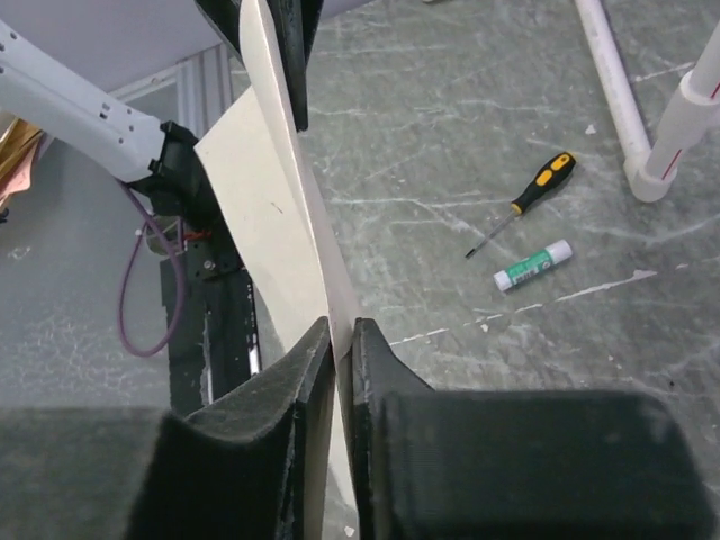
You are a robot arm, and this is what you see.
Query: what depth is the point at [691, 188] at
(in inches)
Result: About 19.6 inches.
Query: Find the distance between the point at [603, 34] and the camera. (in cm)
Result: 55.8 centimetres.
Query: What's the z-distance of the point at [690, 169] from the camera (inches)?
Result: It's about 19.9 inches away.
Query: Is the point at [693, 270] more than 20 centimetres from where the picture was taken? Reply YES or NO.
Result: YES
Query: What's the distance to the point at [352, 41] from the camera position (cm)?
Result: About 69.9 centimetres.
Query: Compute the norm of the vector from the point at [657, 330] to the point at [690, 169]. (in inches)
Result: 7.1 inches
